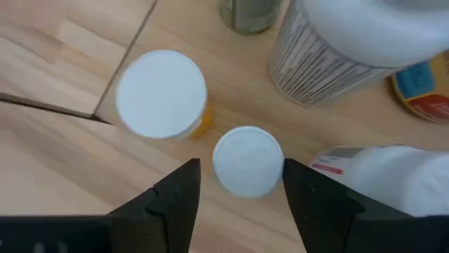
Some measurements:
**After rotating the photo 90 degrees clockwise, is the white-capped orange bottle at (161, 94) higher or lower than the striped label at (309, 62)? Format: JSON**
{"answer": "higher"}

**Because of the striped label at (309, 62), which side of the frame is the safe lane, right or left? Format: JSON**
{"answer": "left"}

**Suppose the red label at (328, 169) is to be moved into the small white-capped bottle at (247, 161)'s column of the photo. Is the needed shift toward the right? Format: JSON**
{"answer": "no"}

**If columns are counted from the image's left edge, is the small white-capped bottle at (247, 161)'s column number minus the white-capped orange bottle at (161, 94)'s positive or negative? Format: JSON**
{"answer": "positive"}

